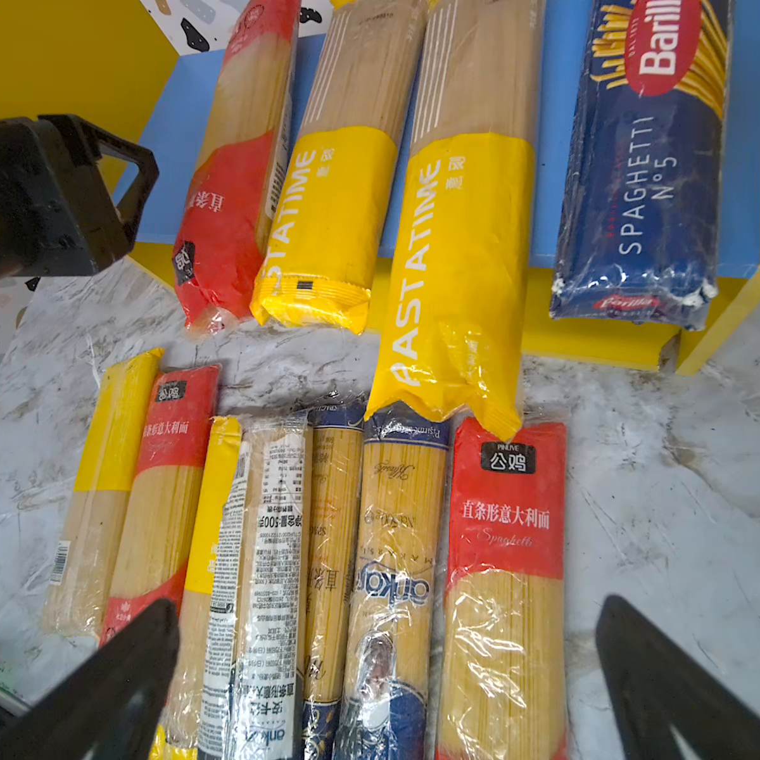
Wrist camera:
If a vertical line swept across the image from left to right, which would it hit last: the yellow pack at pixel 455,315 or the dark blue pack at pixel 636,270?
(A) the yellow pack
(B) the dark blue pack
B

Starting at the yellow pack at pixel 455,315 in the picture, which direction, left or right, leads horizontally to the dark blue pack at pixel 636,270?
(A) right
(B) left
A

